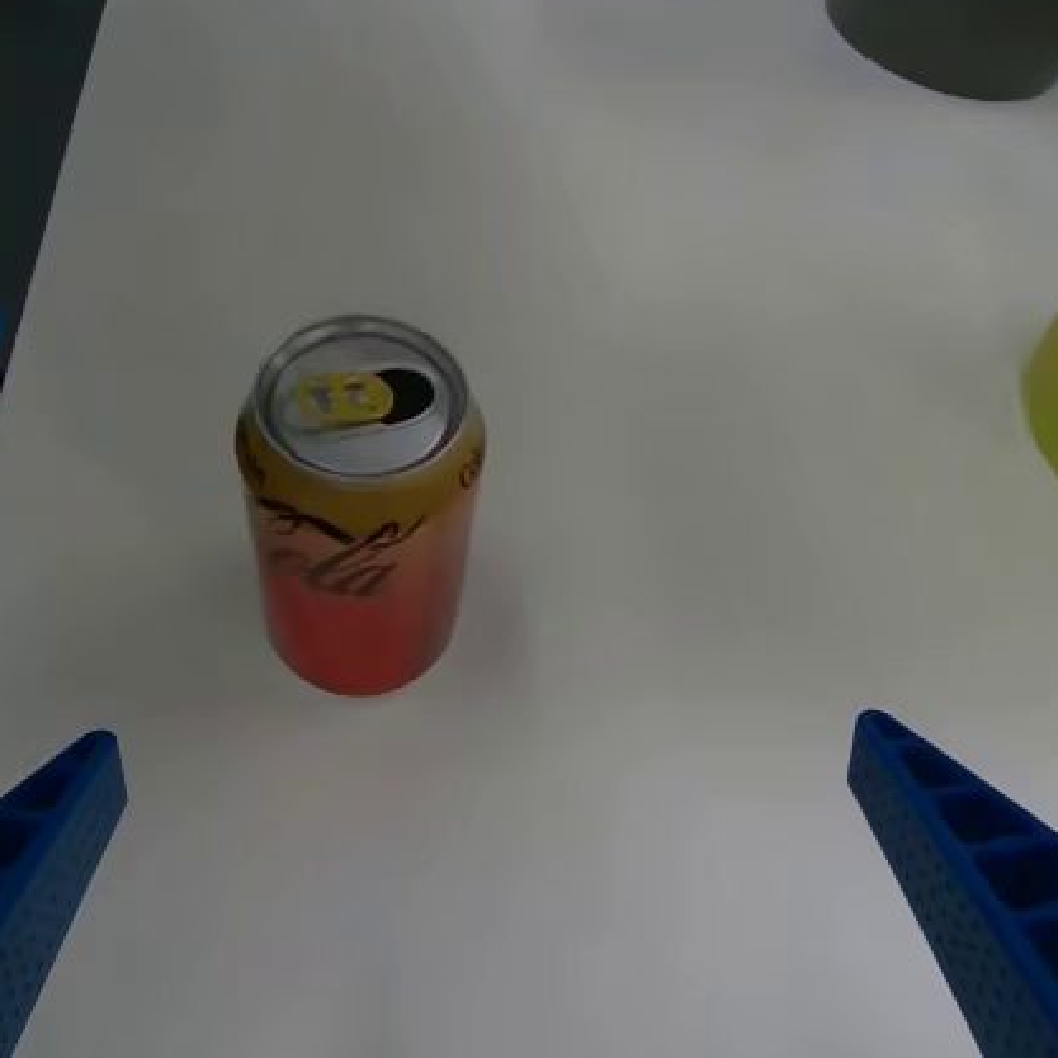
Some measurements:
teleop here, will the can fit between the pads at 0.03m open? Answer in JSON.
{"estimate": false}
